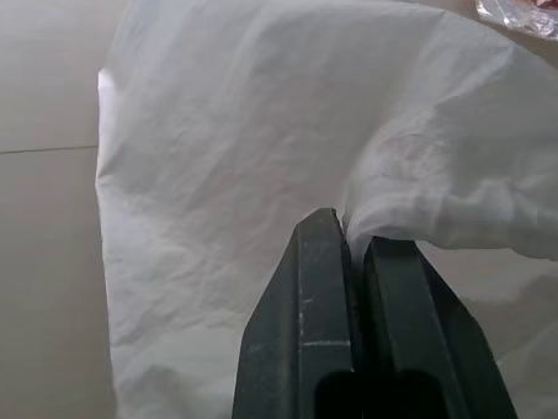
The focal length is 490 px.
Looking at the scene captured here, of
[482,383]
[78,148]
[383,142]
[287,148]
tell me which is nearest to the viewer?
[482,383]

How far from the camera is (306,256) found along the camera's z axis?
0.241ft

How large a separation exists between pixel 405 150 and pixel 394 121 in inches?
0.53

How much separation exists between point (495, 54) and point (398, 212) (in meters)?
0.052

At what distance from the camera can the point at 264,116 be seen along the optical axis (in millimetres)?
134

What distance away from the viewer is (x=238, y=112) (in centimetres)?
14.2

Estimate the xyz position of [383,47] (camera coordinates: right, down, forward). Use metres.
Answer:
(0.026, -0.040, 0.118)

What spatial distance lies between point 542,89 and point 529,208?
3.5cm

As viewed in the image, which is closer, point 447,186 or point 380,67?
point 447,186

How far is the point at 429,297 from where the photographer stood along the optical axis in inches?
2.60

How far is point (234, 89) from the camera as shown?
144mm

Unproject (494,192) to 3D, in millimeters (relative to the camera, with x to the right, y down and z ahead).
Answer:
(36, -3, 79)

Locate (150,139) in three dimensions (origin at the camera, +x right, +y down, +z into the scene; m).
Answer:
(-0.043, -0.024, 0.164)

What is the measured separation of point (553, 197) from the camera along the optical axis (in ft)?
0.264

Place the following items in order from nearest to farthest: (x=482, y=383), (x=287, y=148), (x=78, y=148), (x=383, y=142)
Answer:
(x=482, y=383) < (x=383, y=142) < (x=287, y=148) < (x=78, y=148)

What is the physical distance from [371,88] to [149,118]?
0.083m

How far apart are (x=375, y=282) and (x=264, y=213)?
63 mm

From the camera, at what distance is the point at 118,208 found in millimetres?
165

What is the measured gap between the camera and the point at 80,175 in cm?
22.8

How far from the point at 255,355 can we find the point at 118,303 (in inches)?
3.53

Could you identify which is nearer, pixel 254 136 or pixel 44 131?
pixel 254 136

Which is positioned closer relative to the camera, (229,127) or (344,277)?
(344,277)

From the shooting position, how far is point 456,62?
4.10 inches
